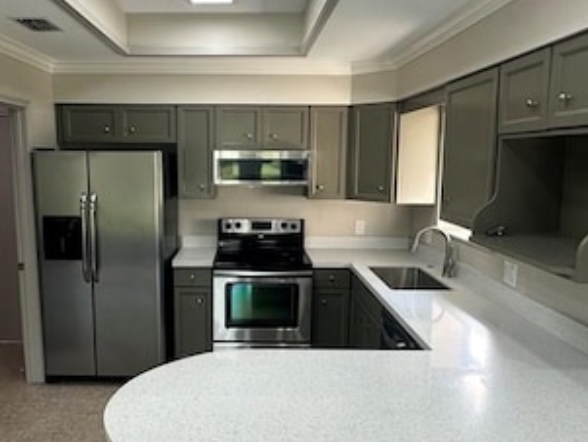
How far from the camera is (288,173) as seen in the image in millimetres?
3963

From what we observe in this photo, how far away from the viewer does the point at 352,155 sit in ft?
13.1

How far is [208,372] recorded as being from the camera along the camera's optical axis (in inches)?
67.3

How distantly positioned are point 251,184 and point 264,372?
238 centimetres

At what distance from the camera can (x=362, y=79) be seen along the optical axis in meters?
3.89

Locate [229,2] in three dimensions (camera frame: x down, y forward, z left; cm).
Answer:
(-138, 326, 43)

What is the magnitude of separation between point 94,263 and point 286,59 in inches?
78.5

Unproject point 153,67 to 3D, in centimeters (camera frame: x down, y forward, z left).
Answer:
(-116, 382, 108)

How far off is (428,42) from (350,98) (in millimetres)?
987

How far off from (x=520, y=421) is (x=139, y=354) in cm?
278

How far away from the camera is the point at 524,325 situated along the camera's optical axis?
242cm

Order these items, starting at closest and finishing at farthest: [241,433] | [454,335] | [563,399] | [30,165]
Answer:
[241,433] < [563,399] < [454,335] < [30,165]

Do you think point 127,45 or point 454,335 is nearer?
point 454,335

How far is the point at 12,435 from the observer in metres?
2.95

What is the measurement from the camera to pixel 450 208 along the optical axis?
274 centimetres

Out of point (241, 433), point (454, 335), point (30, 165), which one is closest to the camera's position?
point (241, 433)

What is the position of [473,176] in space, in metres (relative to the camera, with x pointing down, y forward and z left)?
(-0.20, 2.44, -0.81)

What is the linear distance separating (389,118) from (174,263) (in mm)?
1852

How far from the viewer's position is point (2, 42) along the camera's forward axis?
295cm

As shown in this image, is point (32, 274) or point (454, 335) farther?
point (32, 274)

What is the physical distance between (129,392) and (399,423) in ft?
2.64

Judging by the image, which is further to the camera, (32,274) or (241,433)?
(32,274)

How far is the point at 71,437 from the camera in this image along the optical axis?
297 centimetres
